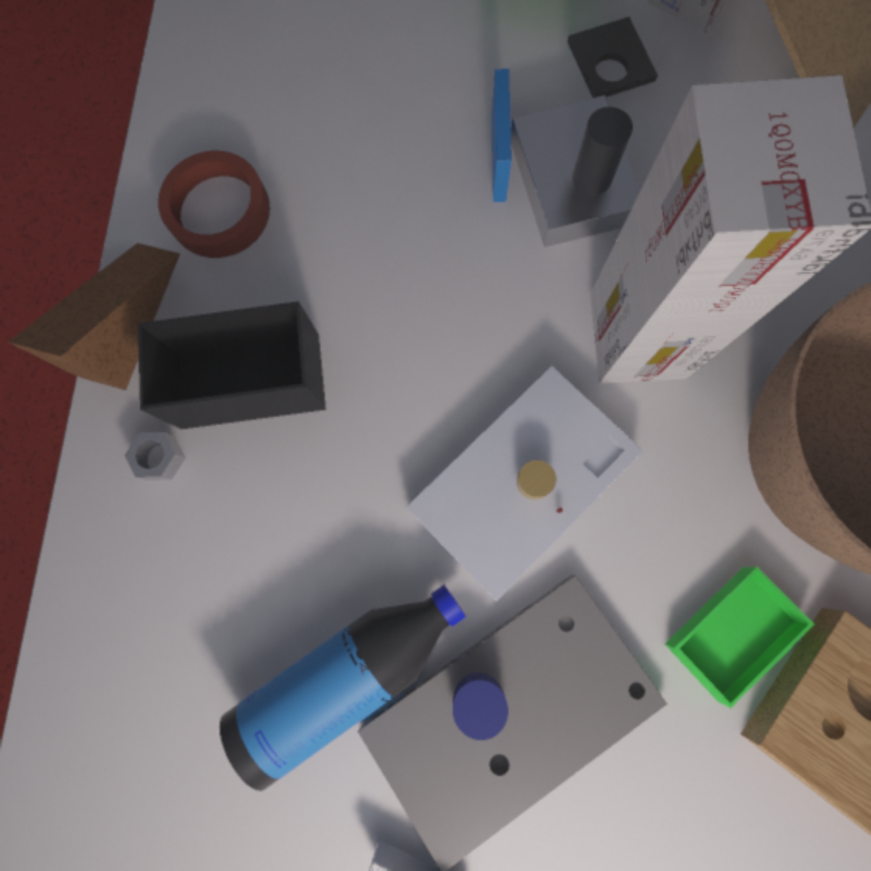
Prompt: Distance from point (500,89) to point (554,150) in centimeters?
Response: 7.1 centimeters

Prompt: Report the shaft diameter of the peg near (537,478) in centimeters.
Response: 2.9 centimeters

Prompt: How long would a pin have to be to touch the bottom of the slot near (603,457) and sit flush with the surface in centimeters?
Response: 0.5 centimeters

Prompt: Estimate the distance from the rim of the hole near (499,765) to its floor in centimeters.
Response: 1.3 centimeters

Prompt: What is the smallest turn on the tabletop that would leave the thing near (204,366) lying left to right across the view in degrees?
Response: 7°

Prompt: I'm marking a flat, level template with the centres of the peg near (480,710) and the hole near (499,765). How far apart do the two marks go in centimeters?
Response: 4.8 centimeters

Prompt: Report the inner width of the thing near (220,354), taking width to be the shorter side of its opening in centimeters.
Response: 6.6 centimeters

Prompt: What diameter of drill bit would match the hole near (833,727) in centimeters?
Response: 1.7 centimeters

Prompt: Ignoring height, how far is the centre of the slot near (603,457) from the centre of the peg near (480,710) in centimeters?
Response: 21.5 centimeters

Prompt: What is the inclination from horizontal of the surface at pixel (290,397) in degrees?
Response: 89°

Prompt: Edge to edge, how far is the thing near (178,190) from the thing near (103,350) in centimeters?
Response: 0.7 centimeters

